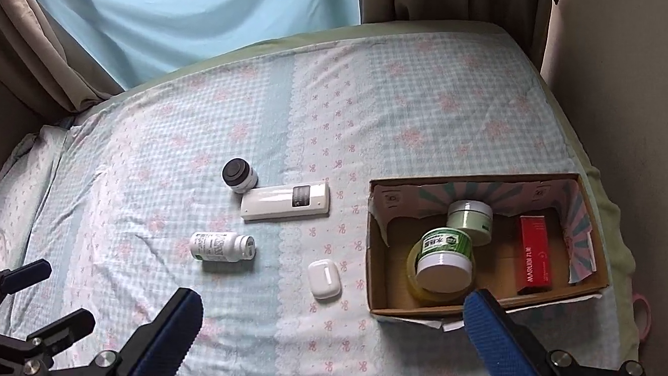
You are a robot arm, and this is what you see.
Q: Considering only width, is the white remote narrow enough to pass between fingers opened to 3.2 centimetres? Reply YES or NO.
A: NO
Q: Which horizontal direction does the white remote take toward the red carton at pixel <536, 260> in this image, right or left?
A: Right
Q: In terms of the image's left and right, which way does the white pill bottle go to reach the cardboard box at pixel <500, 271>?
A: Right
